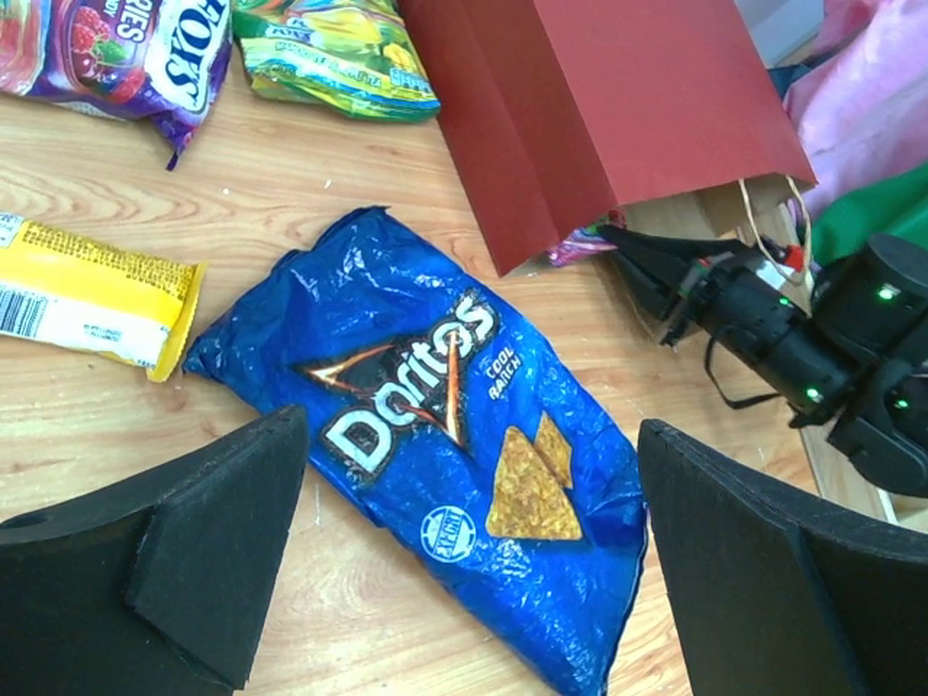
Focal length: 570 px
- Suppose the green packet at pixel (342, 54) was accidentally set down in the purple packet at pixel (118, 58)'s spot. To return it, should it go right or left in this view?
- right
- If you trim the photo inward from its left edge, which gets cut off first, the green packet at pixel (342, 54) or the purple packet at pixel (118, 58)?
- the purple packet
